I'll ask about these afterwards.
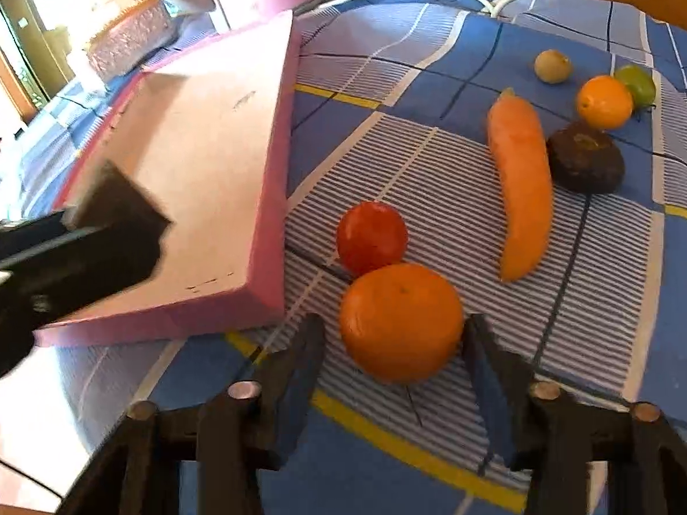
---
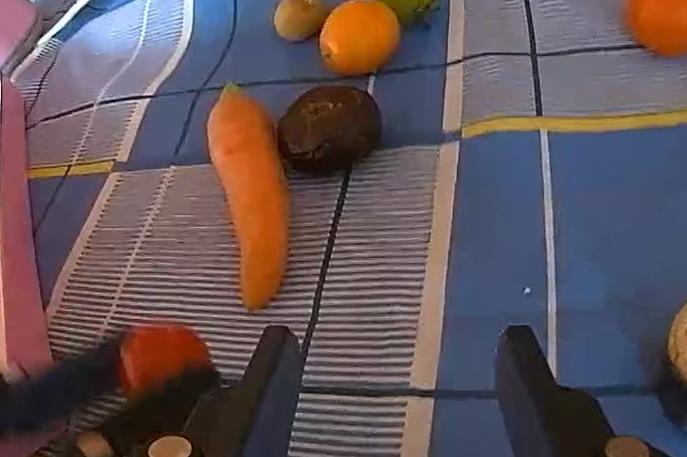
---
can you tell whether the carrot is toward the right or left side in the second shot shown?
Left.

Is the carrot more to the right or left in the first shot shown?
Right.

